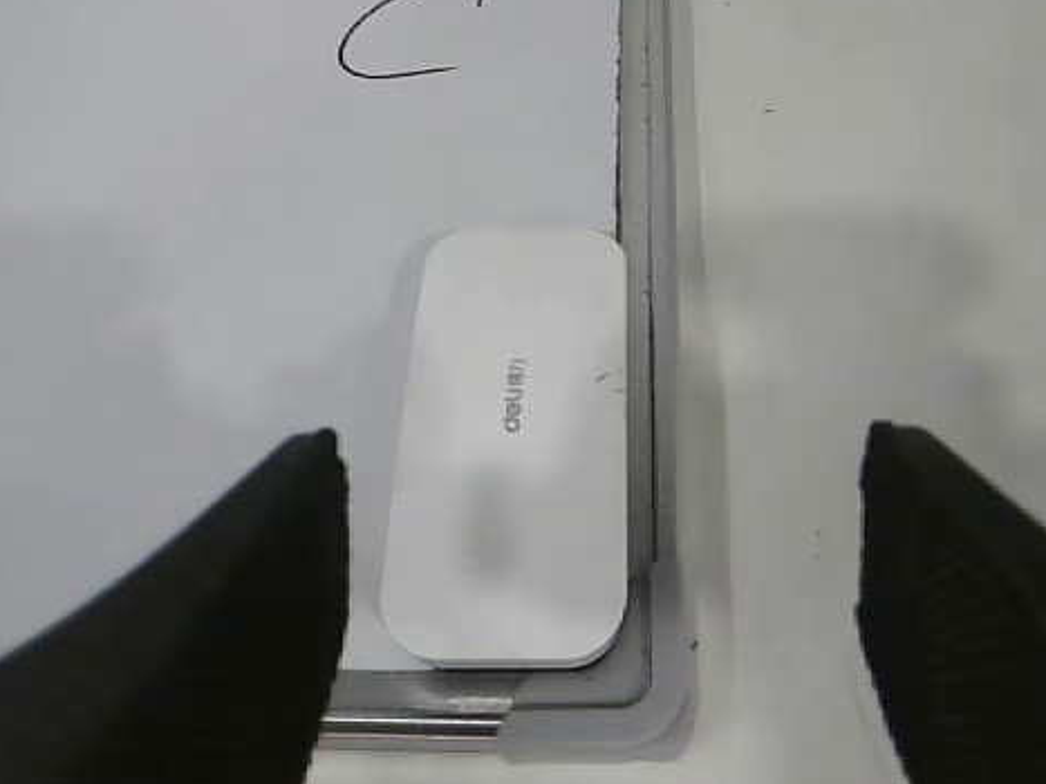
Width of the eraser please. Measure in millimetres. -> 61
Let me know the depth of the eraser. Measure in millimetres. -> 290
